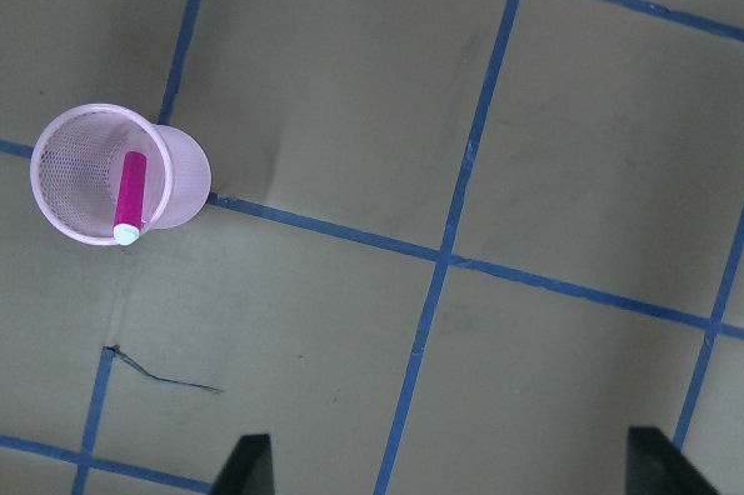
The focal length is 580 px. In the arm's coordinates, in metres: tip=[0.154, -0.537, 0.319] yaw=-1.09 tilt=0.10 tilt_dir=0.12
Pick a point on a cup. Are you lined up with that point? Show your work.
Cup: at (100, 171)
Going straight down, the gripper lands at: (405, 297)
Error right in the picture ≈ -0.233 m
Error up in the picture ≈ 0.106 m
Picture right, in the arm's axes = (cos(yaw), sin(yaw)) = (cos(-1.09), sin(-1.09)) = (0.462, -0.887)
Picture up, in the arm's axes = (-sin(yaw), cos(yaw)) = (0.887, 0.462)
Move = error right × picture right + error up × picture up = -0.233 × (0.462, -0.887) + 0.106 × (0.887, 0.462) = (-0.014, 0.256) m
Goal = tip + move = (0.154, -0.537) + (-0.014, 0.256) = (0.140, -0.281) m
Distance to move = √((-0.014)² + 0.256²) = 0.256 m
Lined up (within 0.02 m)? 0.256 ≥ 0.02, so no
